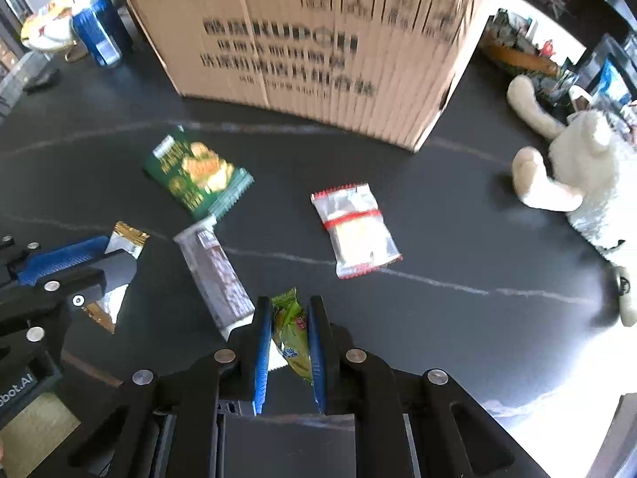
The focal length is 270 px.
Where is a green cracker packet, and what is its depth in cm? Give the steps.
Position in the image: (208, 184)
Opposite edges: (175, 197), (216, 152)
Span in pixels = √((216 − 175)² + (197 − 152)²) = 61 px
Physical span ≈ 4.6 cm
Distance = focal length × physical span ÷ span in pixels = 270 × 4.6 ÷ 61 = 20.4 cm
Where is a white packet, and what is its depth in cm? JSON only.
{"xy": [362, 240], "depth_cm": 17.1}
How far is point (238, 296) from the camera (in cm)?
16.1
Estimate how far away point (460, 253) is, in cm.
17.2
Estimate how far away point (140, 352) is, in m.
0.165
